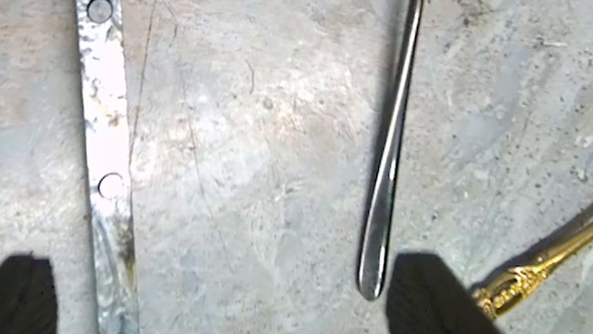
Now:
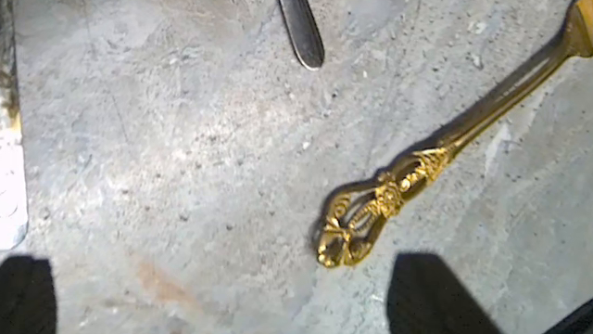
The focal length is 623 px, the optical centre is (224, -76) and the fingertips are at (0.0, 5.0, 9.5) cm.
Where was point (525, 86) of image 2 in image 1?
out of view
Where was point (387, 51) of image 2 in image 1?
[490, 171]
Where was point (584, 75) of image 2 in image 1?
out of view
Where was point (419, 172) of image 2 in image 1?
[515, 289]
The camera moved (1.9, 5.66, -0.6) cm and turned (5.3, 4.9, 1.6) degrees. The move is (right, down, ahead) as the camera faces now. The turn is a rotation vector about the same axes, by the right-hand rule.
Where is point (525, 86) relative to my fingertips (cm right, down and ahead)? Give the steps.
Same point in image 1: out of view, so can't triangulate
Depth by eye ≈ 24.4 cm
Right of the camera ≈ 11.8 cm
Down from the camera ≈ 5.9 cm
Offset = (right, down, depth) - fingertips = (11.8, 5.9, 24.4) - (0.0, 5.0, 9.5) = (11.8, 0.9, 14.9) cm
Between the fingers? no
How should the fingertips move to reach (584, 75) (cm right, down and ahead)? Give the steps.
Same point in image 1: out of view, so can't triangulate
Depth by eye ≈ 26.7 cm
Right of the camera ≈ 15.5 cm
Down from the camera ≈ 6.0 cm
Offset = (right, down, depth) - fingertips = (15.5, 6.0, 26.7) - (0.0, 5.0, 9.5) = (15.5, 1.0, 17.2) cm
Between the fingers? no
